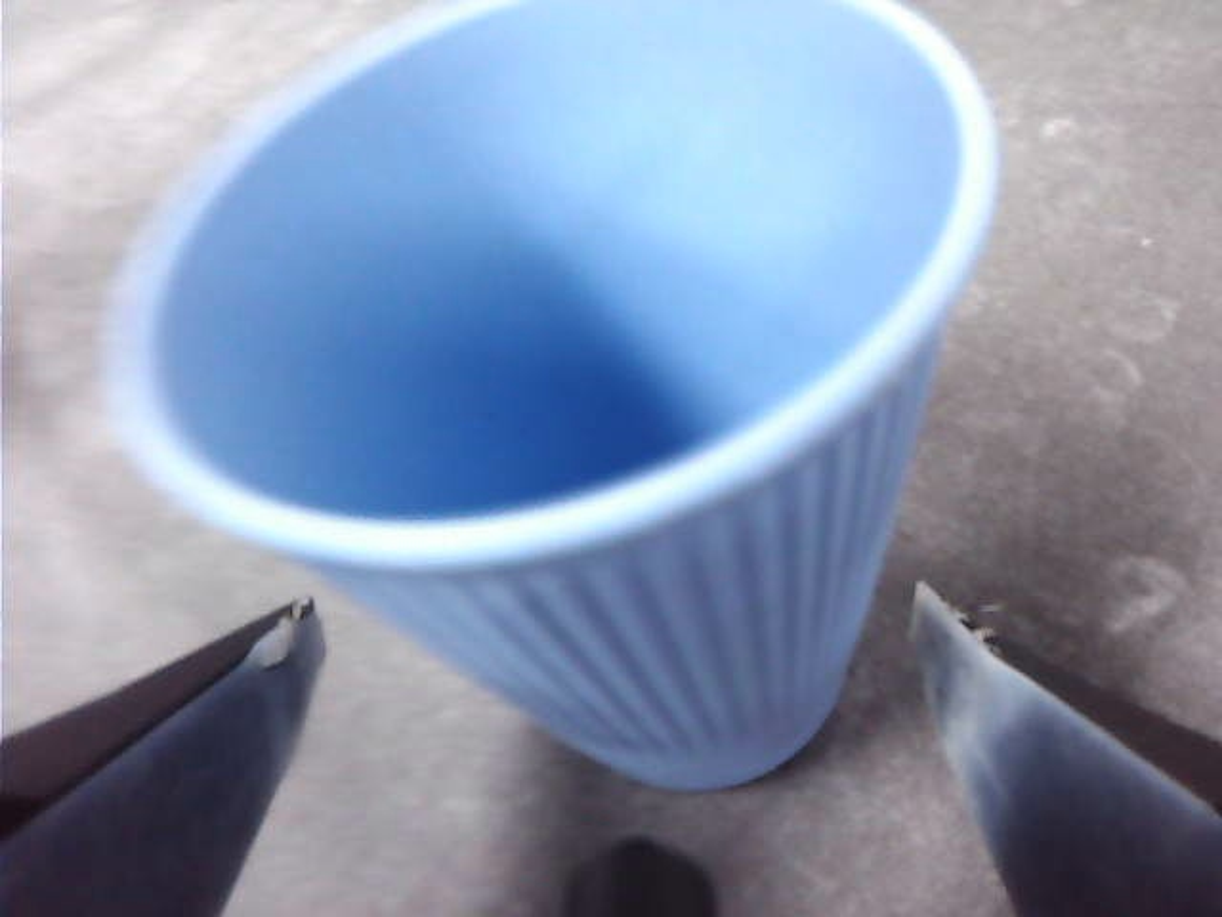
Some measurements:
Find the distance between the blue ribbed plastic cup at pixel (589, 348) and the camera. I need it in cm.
14.1 cm
